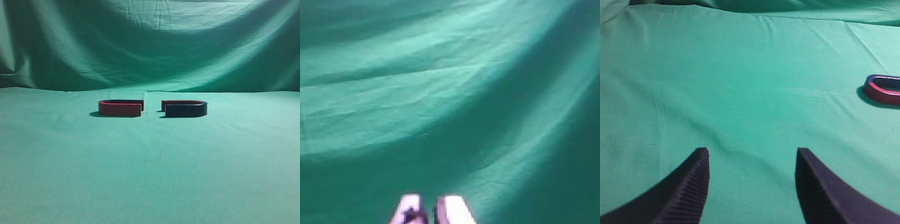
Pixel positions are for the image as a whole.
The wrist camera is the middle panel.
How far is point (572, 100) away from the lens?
2.216 ft

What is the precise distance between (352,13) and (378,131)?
14.4 cm

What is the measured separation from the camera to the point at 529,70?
66.7 cm

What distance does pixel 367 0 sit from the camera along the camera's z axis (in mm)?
635

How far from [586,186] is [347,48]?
1.105ft

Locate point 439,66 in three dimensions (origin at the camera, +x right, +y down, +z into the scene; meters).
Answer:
(-0.013, -0.054, 0.665)

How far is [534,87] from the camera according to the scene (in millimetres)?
677

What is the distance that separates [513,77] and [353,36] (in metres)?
0.199

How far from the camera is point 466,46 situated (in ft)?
2.167

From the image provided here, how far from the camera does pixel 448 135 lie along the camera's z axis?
26.39 inches

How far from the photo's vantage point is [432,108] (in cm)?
66.1

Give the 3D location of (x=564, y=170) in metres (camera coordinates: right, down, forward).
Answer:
(0.138, 0.070, 0.684)

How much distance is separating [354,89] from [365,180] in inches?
4.45

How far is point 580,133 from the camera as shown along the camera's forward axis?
681 millimetres

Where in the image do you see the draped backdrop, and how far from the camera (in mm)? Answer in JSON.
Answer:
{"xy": [350, 45], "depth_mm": 661}
